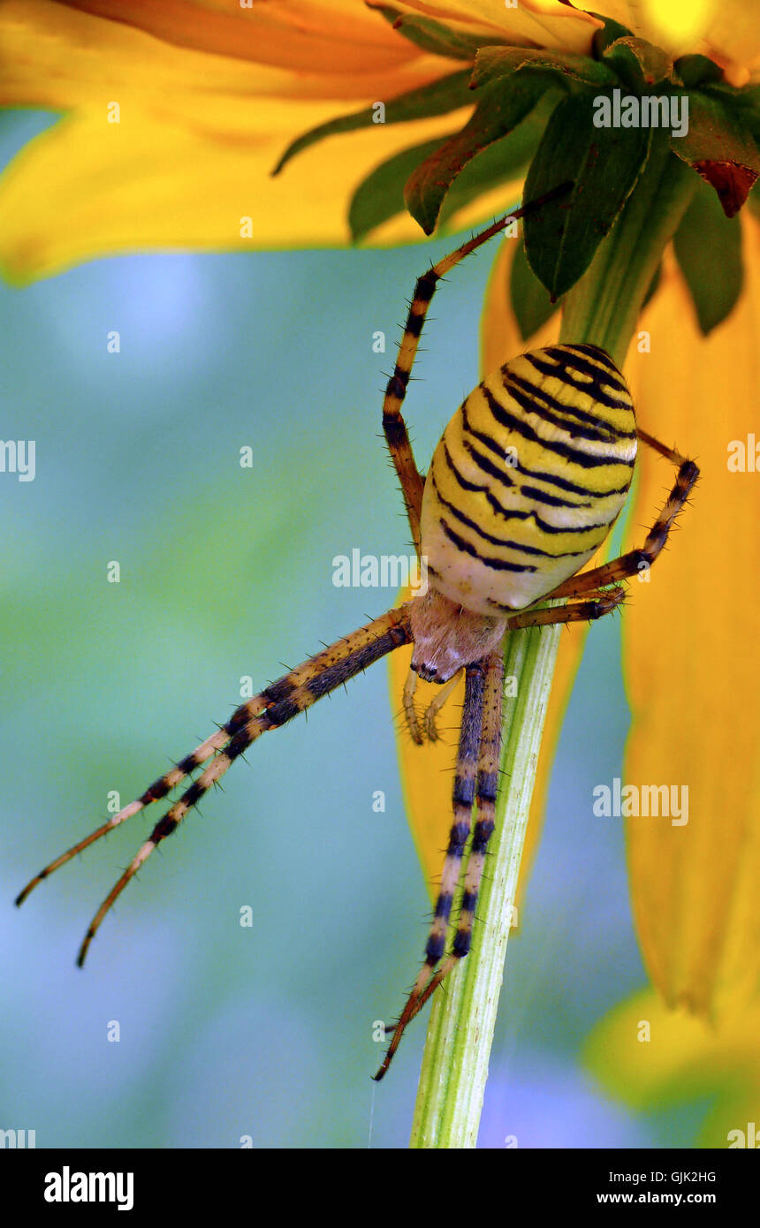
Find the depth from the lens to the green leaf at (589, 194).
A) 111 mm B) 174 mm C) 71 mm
C
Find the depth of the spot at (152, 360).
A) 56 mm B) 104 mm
B
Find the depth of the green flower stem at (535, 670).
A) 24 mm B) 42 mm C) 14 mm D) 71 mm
D
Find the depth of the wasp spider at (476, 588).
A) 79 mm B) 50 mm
A
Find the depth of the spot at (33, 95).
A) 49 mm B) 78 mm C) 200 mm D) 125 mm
B
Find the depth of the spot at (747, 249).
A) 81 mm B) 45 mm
A
